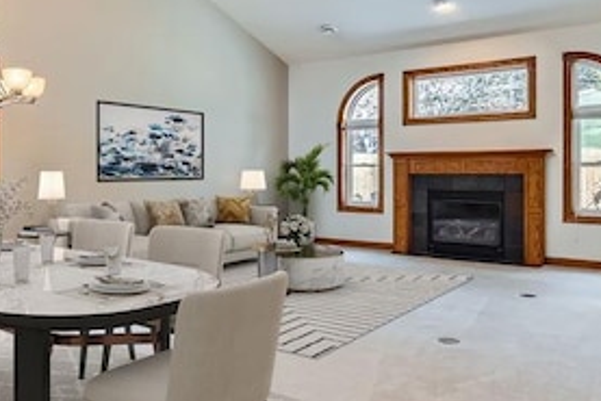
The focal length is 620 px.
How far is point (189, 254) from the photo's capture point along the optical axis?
328 centimetres

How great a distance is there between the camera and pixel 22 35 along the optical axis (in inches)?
221

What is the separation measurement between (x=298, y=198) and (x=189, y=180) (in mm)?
1971

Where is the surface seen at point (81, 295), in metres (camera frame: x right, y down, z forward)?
(-0.77, 0.33, 2.15)

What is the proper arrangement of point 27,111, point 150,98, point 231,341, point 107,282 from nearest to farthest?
point 231,341, point 107,282, point 27,111, point 150,98

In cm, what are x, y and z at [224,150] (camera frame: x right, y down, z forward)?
(-102, -67, 814)

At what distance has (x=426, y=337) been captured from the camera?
4339mm

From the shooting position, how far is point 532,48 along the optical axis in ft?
24.5

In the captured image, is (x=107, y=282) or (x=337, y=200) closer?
(x=107, y=282)

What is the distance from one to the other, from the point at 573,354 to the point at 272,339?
272cm

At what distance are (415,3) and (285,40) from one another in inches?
83.2

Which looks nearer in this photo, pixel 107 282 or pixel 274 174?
pixel 107 282

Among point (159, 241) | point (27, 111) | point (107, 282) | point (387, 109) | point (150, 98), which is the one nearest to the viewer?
point (107, 282)

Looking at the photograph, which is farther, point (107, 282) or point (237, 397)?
point (107, 282)

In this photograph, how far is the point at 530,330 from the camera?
14.8 feet

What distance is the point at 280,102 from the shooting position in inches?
364

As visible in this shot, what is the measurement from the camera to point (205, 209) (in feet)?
23.9

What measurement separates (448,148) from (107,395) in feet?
22.3

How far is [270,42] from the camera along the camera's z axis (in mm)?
8672

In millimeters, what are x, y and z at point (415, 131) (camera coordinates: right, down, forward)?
(1508, -944, 8366)

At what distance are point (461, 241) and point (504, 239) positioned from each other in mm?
549

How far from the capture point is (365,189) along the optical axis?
29.5 feet

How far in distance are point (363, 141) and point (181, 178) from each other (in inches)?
111
